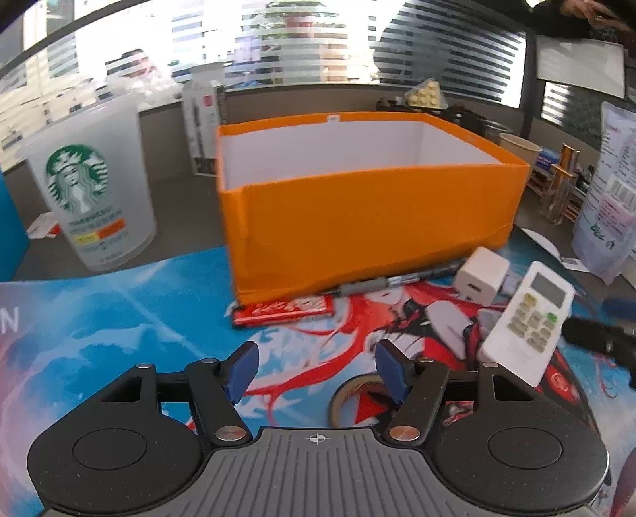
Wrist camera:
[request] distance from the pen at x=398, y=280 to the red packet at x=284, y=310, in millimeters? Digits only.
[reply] 99
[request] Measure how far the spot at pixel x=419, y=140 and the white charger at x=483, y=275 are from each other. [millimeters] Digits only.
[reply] 259
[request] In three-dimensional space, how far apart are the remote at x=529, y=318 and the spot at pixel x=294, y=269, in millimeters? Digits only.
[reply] 194
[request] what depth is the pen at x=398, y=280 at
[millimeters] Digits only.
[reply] 249
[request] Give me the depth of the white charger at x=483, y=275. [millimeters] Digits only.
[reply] 234
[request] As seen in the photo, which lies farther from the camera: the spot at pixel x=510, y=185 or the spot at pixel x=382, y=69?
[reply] spot at pixel x=382, y=69
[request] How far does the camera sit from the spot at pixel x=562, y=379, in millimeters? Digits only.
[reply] 172
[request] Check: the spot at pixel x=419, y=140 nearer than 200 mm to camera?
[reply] No.
